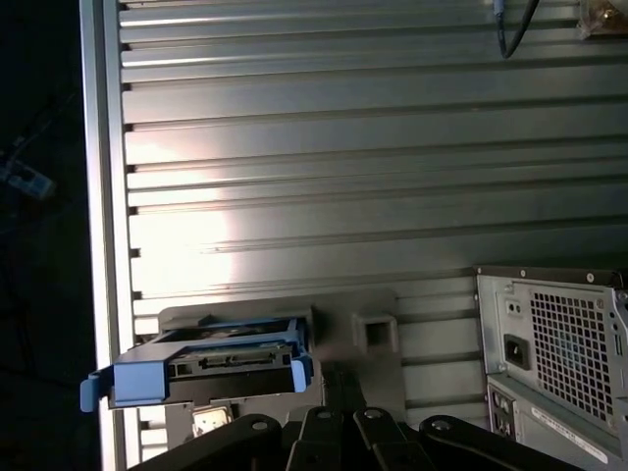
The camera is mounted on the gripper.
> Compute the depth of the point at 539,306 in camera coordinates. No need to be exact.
Approx. 29 cm.
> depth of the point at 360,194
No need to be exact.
Approx. 37 cm.
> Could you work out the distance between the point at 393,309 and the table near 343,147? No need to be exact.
Approx. 16 cm.
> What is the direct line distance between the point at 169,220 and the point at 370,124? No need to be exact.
Approx. 21 cm.
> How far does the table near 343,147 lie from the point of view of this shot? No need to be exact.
Approx. 37 cm.
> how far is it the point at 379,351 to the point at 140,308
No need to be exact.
Approx. 22 cm.
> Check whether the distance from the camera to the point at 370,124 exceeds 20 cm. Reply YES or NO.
YES.
